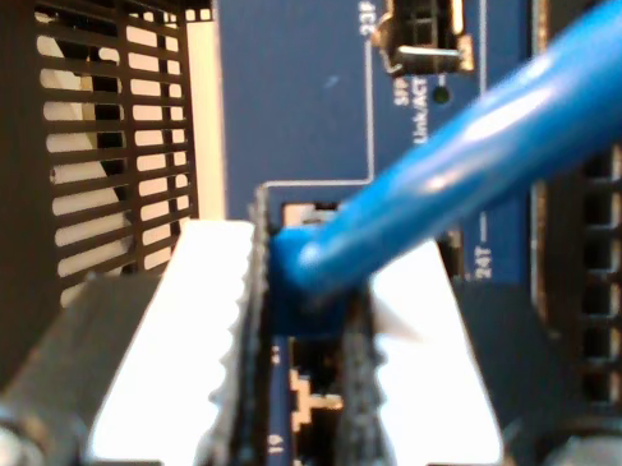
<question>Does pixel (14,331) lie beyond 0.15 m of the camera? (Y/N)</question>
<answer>Y</answer>
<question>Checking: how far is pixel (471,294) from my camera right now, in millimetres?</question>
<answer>about 93 mm</answer>
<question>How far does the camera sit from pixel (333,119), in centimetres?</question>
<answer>about 11.2 cm</answer>
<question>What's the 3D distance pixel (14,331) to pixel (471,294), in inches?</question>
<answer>about 11.1 in</answer>
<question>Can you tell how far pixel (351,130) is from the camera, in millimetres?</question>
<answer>about 112 mm</answer>
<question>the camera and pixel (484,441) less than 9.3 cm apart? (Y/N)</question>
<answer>Y</answer>
